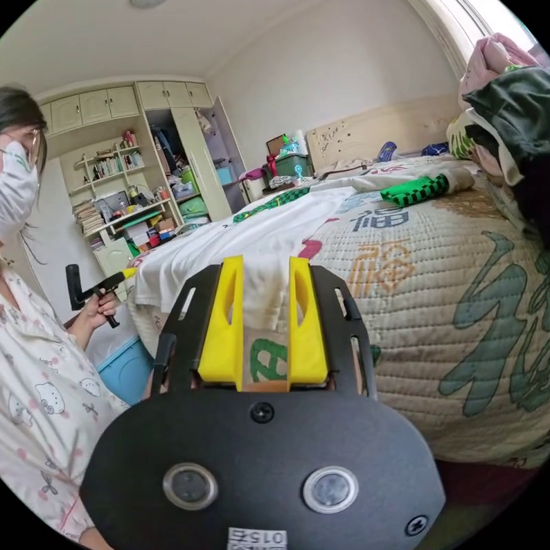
Question: Is the point at <168, 125> nearer the camera than the point at <413, 236> is?
Answer: no

Question: How much distance lies between the point at <246, 142> and the point at <291, 240>, point to point? No need to be exact. Tell me briefly.
Answer: Roughly 399 cm.

Question: If you measured from the camera, how much farther would the point at <88, 260> be than the point at <134, 399>? No need to be exact. Answer in a sentence.
Answer: It's 172 cm deeper.

Question: What's the distance from my viewpoint to the point at <246, 142>? No need to be exact. Answer in a sentence.
Answer: I'd estimate 332 cm.

Question: Tell me the distance between the point at <243, 151> and the point at <134, 399>. No need to be exact. Tell me briefly.
Answer: 418 cm

Question: At what distance from the camera does the point at <243, 151> appear? No need to be exact. Tell me briefly.
Answer: Maybe 346 cm.

Question: How far would I have to move to get from the point at <413, 236> to the point at <88, 260> in a straight line? No need to be exact. Tell me briefly.
Answer: 408 cm

